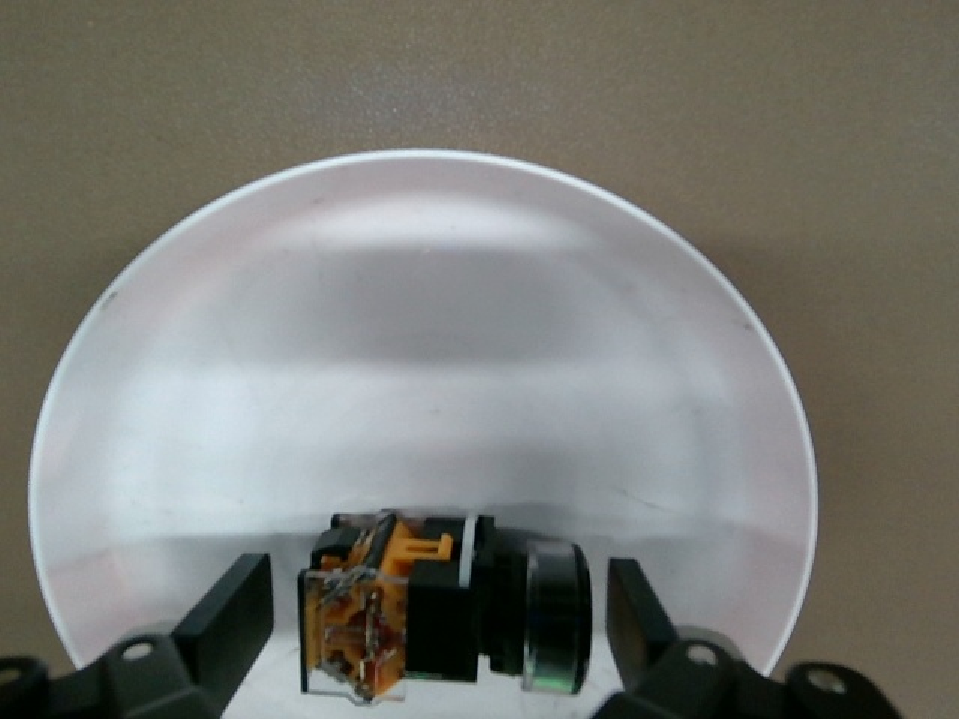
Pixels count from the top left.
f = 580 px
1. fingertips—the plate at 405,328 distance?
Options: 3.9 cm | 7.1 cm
7.1 cm
